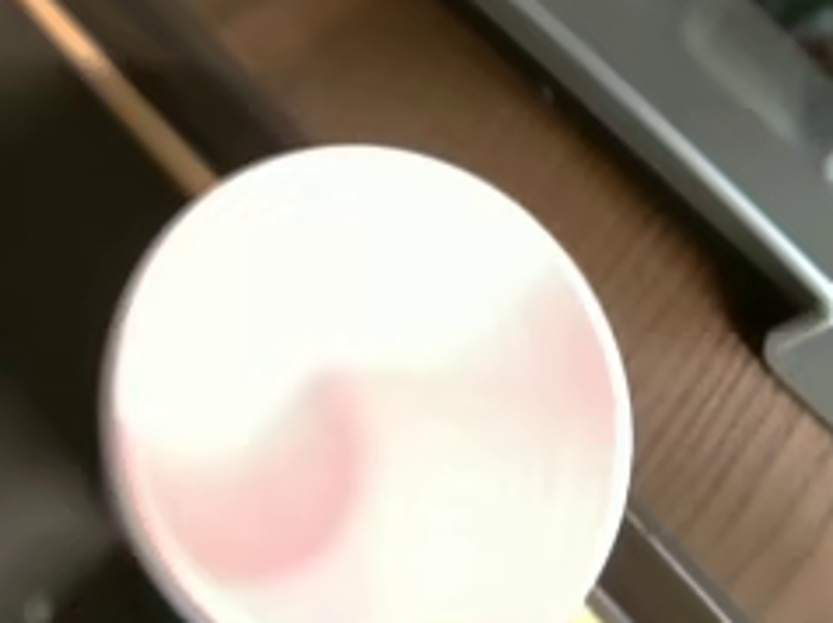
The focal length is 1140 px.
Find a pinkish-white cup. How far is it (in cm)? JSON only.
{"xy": [369, 393], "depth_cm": 16.3}
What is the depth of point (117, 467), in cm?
14.6
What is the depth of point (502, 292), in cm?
16.8
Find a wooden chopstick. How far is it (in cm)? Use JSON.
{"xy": [103, 78], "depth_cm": 24.5}
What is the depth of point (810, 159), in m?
0.223
